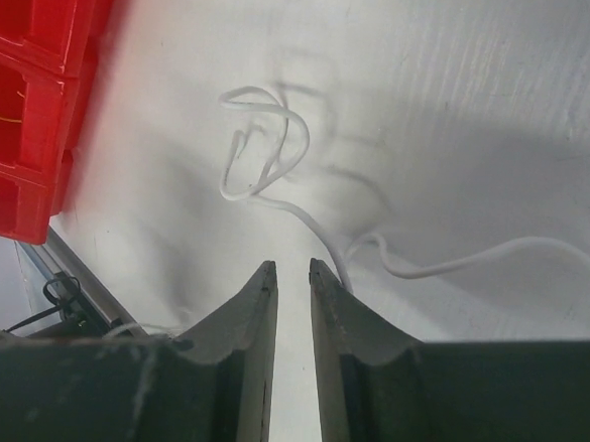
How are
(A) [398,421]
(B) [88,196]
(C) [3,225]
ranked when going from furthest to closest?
(C) [3,225] > (B) [88,196] > (A) [398,421]

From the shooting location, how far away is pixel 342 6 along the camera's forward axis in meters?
0.134

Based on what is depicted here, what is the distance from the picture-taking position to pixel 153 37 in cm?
21.5

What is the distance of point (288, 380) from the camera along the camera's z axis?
0.697ft

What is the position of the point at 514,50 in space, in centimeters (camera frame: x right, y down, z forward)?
(5.8, -4.5, 10.3)

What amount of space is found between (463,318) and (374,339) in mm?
72

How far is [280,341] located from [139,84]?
17.3 cm

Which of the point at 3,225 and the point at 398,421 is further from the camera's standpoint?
the point at 3,225

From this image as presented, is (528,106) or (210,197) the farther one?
(210,197)

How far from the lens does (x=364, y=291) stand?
16.0cm

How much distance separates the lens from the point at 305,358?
198 mm

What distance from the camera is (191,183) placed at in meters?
0.228

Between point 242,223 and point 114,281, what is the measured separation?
0.712 ft

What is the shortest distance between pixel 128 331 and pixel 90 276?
8.5 centimetres

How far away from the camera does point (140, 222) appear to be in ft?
0.948

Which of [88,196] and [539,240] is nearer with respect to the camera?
[539,240]

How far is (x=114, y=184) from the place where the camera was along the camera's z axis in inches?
11.89

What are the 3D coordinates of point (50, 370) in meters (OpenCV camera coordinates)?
(-0.020, 0.012, 0.032)

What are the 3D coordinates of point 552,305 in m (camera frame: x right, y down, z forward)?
(0.074, 0.025, 0.112)

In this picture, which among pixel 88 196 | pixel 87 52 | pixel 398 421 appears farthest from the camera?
pixel 88 196

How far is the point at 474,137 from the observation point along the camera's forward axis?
4.54 inches

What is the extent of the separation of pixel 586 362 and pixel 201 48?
19.7 centimetres

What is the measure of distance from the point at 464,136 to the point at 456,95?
0.012 meters
